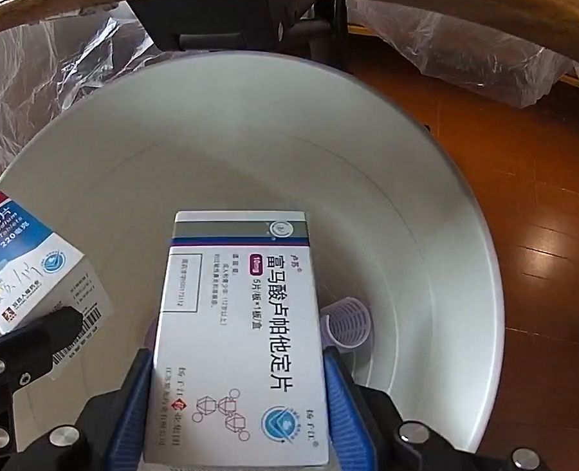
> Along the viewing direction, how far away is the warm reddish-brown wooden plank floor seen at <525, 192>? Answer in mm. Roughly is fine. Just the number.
818
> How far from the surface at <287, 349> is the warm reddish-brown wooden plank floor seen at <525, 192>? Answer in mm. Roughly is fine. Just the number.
908
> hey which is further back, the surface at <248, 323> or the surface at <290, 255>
surface at <290, 255>
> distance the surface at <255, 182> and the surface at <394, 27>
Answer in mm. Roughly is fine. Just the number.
482
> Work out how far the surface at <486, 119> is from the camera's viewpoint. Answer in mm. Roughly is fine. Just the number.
900
